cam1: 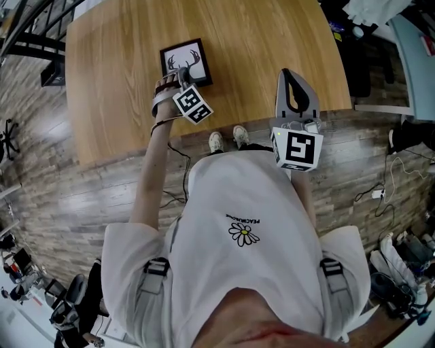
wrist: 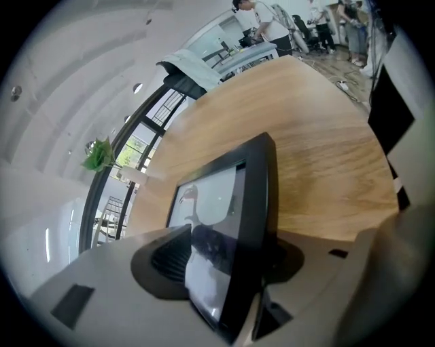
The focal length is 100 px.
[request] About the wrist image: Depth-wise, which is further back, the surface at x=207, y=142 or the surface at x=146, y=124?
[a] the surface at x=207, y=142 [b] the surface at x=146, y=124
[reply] b
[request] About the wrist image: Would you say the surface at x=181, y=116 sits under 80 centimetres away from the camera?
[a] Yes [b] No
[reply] a
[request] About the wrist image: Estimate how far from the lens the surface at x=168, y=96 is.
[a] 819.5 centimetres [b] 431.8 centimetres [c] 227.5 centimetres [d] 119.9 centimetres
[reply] b
